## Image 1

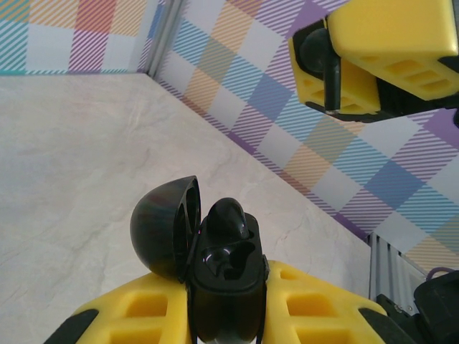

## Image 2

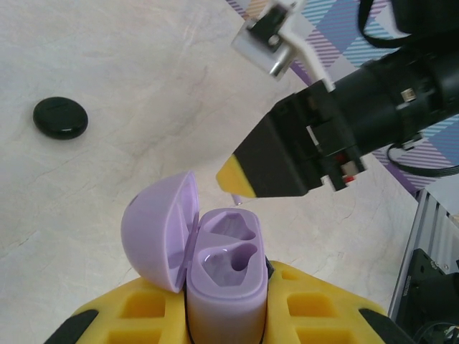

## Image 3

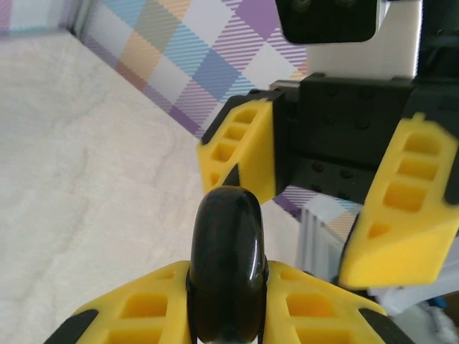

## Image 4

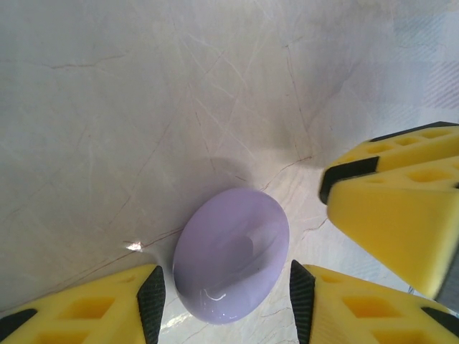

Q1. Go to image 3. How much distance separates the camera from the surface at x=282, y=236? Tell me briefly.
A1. Close to 25.0 in.

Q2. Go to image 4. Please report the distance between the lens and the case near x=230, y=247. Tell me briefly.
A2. Roughly 3.4 in.

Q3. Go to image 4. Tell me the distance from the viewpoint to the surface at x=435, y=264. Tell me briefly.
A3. Maybe 3.1 in.

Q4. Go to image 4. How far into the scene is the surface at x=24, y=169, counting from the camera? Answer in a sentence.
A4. I'd estimate 2.4 in.

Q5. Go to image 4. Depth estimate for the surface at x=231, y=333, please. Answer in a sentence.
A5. The camera is 5.3 in from the surface at x=231, y=333.

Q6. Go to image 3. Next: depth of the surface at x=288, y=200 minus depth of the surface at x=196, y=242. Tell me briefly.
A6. About 27.7 in further away.

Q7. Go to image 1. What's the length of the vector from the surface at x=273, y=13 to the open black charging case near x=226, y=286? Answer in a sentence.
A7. I get 27.7 in.

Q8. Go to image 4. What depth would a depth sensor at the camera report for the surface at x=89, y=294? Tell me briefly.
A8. Roughly 2.7 in from the viewpoint.

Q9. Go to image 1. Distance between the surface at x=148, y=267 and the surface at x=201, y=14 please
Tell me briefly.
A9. Somewhere around 30.5 in.

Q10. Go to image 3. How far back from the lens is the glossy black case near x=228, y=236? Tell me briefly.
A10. Close to 2.8 in.

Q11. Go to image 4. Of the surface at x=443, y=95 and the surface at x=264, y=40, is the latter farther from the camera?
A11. No.

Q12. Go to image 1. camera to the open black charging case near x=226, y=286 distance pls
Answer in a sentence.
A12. It's about 2.7 in away.

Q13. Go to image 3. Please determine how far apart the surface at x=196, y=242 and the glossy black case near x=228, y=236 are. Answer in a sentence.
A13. They're about 0.4 in apart.

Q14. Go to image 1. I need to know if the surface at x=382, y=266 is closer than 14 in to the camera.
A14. No.

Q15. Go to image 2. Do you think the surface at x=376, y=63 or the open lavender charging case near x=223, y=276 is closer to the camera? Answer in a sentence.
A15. It looks like the open lavender charging case near x=223, y=276 is nearer.

